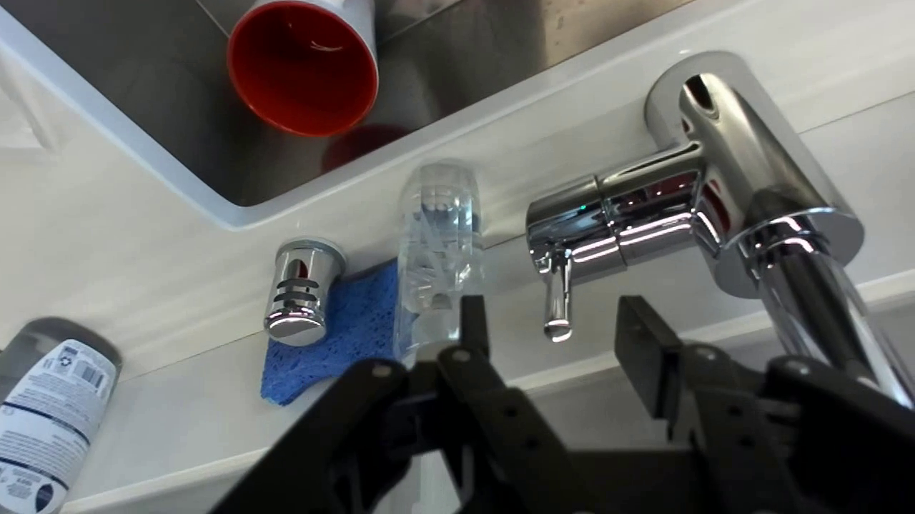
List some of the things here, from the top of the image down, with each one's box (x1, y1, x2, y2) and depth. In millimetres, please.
red and white cup: [227, 0, 379, 136], 366 mm
stainless steel sink: [0, 0, 691, 206], 331 mm
chrome faucet: [527, 52, 915, 408], 208 mm
clear plastic bottle: [394, 161, 483, 366], 272 mm
blue sponge: [261, 262, 397, 405], 330 mm
clear plastic bottle: [0, 318, 122, 514], 368 mm

